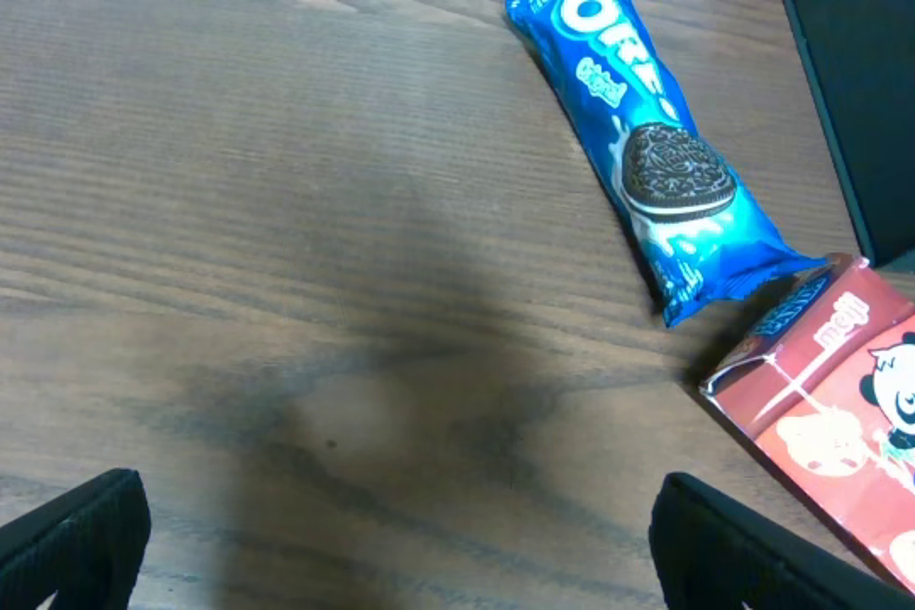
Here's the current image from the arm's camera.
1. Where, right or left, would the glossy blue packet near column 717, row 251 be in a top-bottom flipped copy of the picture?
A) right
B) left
A
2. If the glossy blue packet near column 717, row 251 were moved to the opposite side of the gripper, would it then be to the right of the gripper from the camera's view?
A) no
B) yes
A
